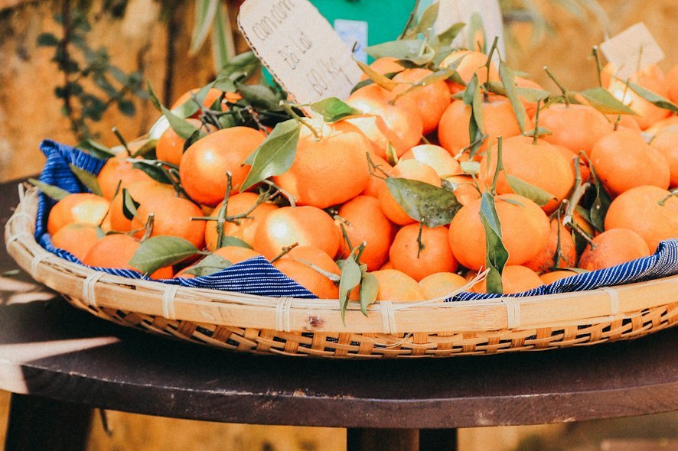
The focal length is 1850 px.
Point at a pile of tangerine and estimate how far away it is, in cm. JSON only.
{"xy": [448, 159], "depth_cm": 115.6}
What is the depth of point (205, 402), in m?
1.041
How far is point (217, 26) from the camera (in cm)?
182.2
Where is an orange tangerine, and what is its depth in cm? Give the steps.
Pixel: (512, 227)
Edges: (450, 238), (549, 223)
Size in pixels = √((549 - 450)² + (238 - 223)²) = 100 px
Real size ≈ 5.9 cm
Depth = focal length × real size / size in pixels = 1850 × 5.9 / 100 = 109.2 cm
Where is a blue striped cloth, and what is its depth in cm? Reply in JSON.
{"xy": [289, 288], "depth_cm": 104.4}
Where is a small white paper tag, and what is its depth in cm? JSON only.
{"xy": [296, 43], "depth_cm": 122.8}
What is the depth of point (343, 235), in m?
1.122
